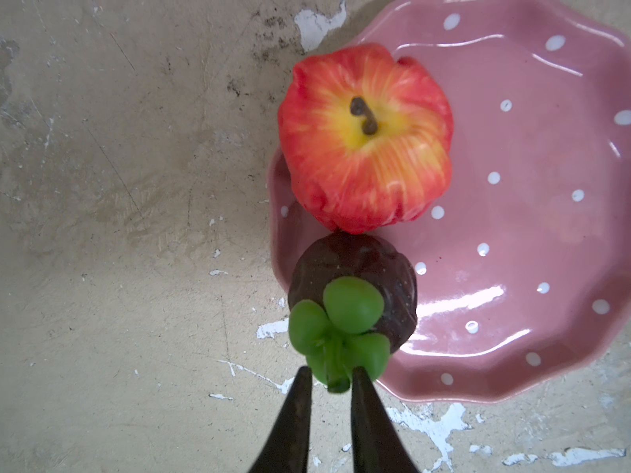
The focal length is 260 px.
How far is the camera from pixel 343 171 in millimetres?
85

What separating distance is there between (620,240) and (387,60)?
150mm

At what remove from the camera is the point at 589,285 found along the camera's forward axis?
0.134 meters

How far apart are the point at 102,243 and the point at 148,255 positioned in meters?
0.037

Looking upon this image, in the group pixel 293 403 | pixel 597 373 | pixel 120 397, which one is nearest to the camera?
pixel 293 403

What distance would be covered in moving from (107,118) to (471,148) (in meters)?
0.230

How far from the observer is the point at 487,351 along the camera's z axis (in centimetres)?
15.1

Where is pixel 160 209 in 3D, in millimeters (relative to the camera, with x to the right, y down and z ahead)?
(-105, -17, 189)

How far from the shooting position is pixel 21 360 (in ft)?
0.763

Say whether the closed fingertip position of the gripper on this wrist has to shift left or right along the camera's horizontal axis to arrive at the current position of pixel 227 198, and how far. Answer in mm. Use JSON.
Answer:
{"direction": "left", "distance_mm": 63}

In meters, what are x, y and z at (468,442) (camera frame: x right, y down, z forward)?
(0.102, 0.128, 0.171)

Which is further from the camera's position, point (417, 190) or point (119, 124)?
point (119, 124)

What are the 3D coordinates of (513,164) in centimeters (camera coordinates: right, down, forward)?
(10.5, -3.5, 13.4)

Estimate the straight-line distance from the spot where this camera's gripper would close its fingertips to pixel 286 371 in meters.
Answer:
0.104

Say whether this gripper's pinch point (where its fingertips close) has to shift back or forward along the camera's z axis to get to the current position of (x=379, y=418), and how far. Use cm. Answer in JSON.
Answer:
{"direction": "back", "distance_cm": 2.6}

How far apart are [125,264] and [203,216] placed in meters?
0.072

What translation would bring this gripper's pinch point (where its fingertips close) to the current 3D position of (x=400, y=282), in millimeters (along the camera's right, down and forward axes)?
(31, -31, 16)

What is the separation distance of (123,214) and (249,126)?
109mm

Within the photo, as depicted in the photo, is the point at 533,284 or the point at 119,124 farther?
the point at 119,124

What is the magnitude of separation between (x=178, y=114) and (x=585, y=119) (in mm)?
229

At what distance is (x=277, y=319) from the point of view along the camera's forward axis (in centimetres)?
18.4

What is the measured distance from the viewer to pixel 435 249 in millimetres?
148

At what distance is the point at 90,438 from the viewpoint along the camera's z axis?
0.761 ft

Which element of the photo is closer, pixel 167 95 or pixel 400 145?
pixel 400 145

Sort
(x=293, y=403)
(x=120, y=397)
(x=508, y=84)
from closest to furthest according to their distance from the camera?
(x=293, y=403)
(x=508, y=84)
(x=120, y=397)

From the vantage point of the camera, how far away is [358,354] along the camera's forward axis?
0.322 ft

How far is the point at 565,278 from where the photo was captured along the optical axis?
0.137 metres
